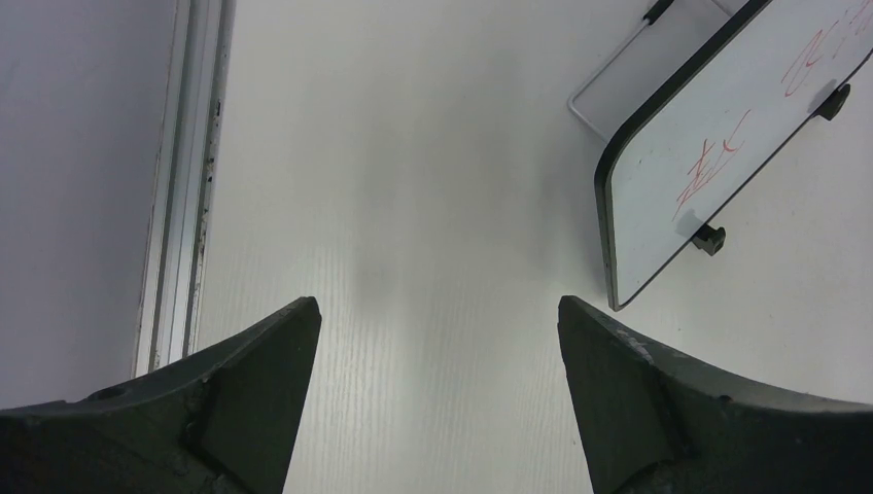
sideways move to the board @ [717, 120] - 142 millimetres to the right
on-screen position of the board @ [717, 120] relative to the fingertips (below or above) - above
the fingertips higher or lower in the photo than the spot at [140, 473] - higher
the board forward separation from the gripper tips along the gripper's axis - 111 millimetres
